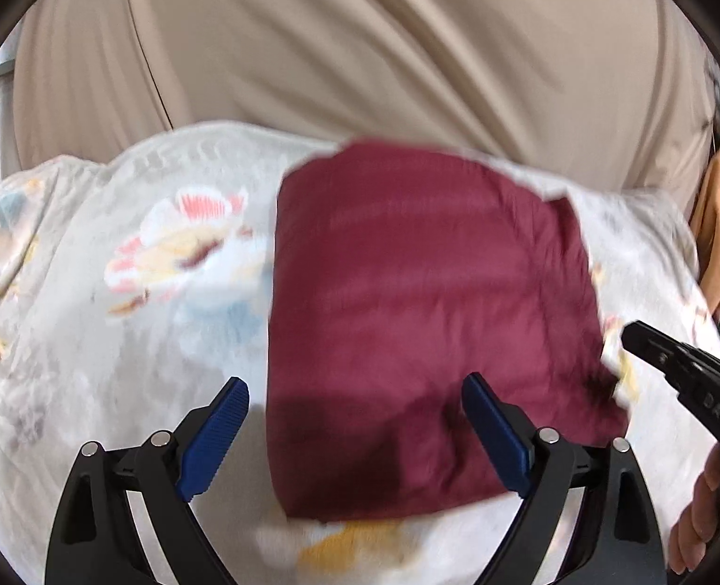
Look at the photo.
Prompt: Depth of the floral blanket located at (119, 343) from the viewer?
Response: 19.6cm

Prompt: Depth reading at the beige curtain located at (401, 75)?
Response: 32.8cm

Prompt: Which is the far one, pixel (559, 224) or the folded maroon puffer jacket located at (425, 319)?
Response: pixel (559, 224)

Prompt: Of pixel (446, 268) and pixel (359, 514), which lies nearer to the camera?
Response: pixel (359, 514)

Prompt: How much farther into the scene does pixel (495, 138) lie than pixel (587, 315)?
Response: 25.0cm

